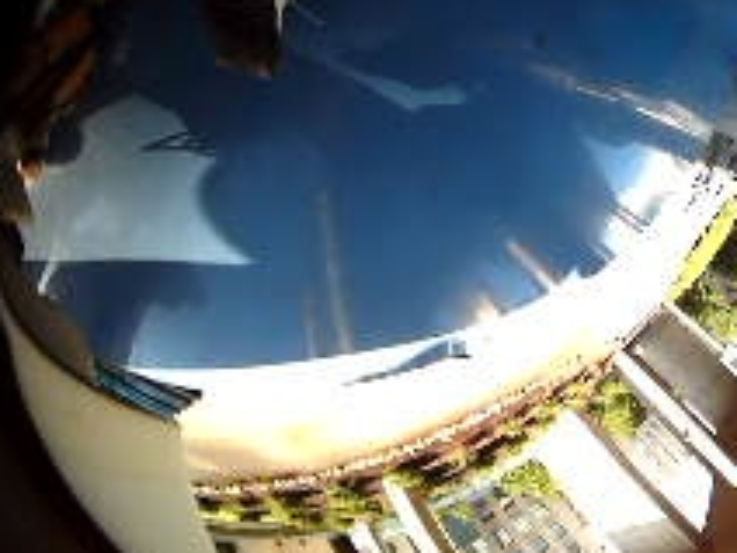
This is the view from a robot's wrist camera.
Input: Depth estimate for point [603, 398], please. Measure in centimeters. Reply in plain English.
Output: Relative to the camera, point [603, 398] sits at a depth of 500.2 centimeters.
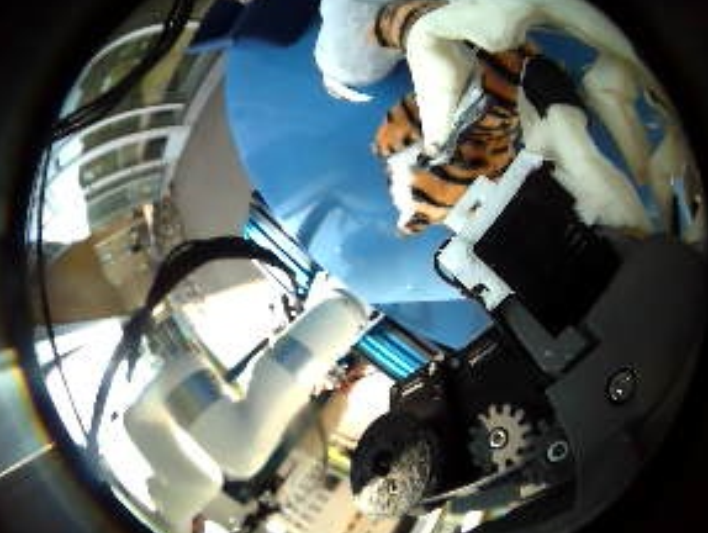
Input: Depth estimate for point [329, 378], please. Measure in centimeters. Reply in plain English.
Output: Relative to the camera, point [329, 378] sits at a depth of 61.9 centimeters.
